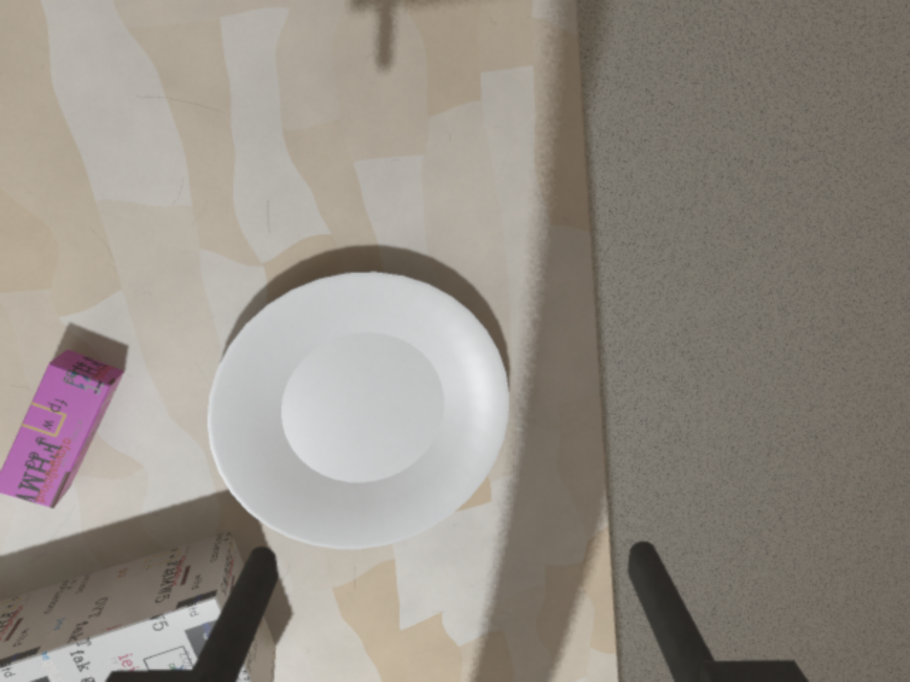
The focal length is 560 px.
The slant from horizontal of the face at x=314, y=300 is 22°.
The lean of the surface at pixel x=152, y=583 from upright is 0°.
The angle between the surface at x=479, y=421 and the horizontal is 22°.
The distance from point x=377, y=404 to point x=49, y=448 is 16.8 cm.
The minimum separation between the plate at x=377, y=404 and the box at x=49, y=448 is 4.5 cm.
